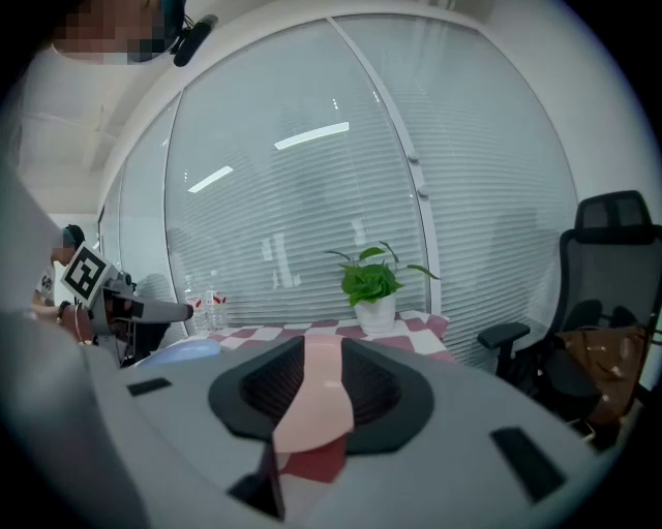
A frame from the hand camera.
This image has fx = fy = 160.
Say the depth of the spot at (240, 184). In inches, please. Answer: 19.3 in
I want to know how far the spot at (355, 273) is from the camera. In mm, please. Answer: 352 mm
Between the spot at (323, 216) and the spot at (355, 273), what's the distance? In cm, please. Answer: 21.0 cm
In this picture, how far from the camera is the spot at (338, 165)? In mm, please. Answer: 426 mm
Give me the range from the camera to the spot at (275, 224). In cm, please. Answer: 48.8 cm
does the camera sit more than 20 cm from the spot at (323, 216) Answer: yes
